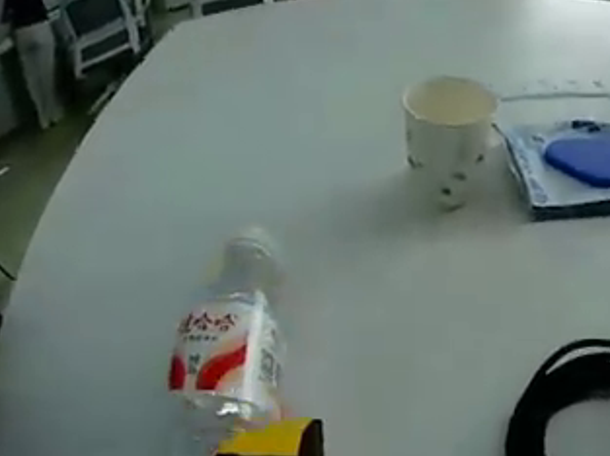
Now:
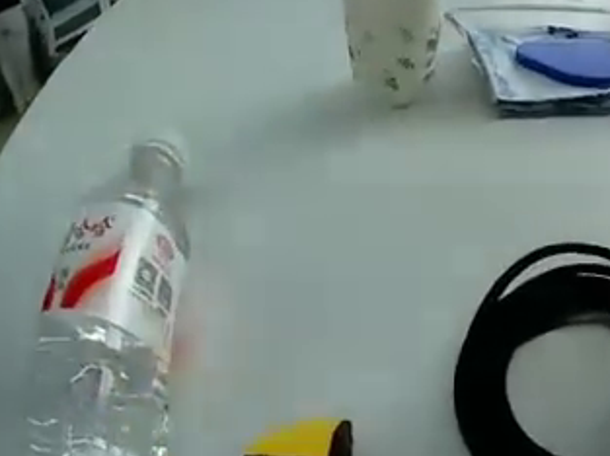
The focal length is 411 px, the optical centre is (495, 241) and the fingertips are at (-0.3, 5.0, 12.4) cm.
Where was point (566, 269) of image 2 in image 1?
[592, 359]
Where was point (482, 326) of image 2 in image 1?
[531, 395]
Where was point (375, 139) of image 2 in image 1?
[426, 241]
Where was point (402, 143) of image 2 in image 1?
[451, 246]
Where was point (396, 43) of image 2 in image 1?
[451, 160]
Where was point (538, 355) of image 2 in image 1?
[570, 421]
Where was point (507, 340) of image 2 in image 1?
[549, 407]
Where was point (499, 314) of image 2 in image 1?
[543, 387]
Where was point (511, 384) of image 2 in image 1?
[549, 442]
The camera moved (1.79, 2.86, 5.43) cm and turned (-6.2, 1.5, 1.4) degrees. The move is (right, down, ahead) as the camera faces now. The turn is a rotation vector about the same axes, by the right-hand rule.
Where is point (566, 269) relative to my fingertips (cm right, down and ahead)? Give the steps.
Same point in image 1: (592, 359)
Lens distortion: too large to triangulate
Estimated depth ~ 17.3 cm
Right of the camera = (x - centre x) * depth / focal length = (566 - 495) * 17.3 / 411 = 3.0 cm
Down from the camera = (y - centre y) * depth / focal length = (269 - 241) * 17.3 / 411 = 1.2 cm
From the fingertips = (right, down, depth) - fingertips = (3.0, 1.2, 17.3) - (-0.3, 5.0, 12.4) = (3.3, -3.8, 4.9) cm
Between the fingers? no
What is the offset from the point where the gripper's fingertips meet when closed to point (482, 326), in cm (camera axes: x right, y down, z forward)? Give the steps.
Same point in image 1: (531, 395)
Lens distortion: small
Corrected for the turn = (531, 395) rotated by (6.2, -1.5, -1.4) degrees = (522, 345)
Parallax in x = 522 - 482 = 40 px
Pixels from centre = 522 - 495 = 27 px
Depth = (focal length * move right - pixels from centre * move ahead) / parallax = (411 * 1.79 - 27 * 5.43) / 40 = (735.69 - 146.61) / 40 = 589.08 / 40 = 14.7 cm
Right of the camera = (x - centre x) * depth / focal length = (482 - 495) * 14.7 / 411 = -0.5 cm
Down from the camera = (y - centre y) * depth / focal length = (326 - 241) * 14.7 / 411 = 3.0 cm
From the fingertips = (right, down, depth) - fingertips = (-0.5, 3.0, 14.7) - (-0.3, 5.0, 12.4) = (-0.2, -2.0, 2.3) cm
Between the fingers? no
